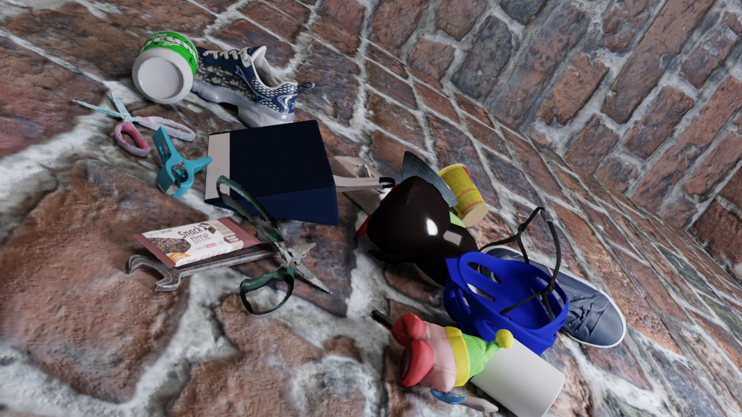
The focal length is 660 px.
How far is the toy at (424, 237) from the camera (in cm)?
101.8
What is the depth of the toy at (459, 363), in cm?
78.4
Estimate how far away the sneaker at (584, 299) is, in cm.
114.0
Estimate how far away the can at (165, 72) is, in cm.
106.0
